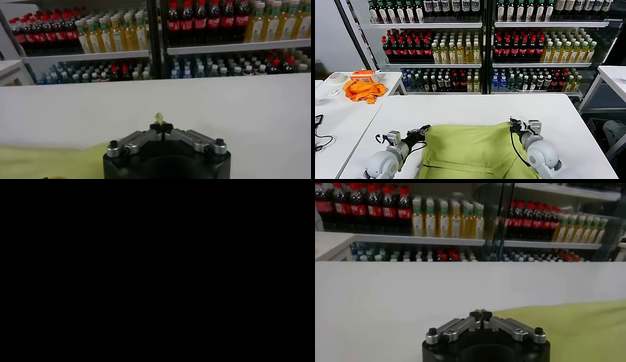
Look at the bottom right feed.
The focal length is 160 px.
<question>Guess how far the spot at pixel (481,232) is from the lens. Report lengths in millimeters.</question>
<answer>Approximately 1000 millimeters</answer>
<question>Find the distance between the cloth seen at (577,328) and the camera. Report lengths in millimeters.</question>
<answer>Approximately 284 millimeters</answer>
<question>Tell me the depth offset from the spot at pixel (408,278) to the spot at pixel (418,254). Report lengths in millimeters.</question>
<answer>Approximately 704 millimeters</answer>
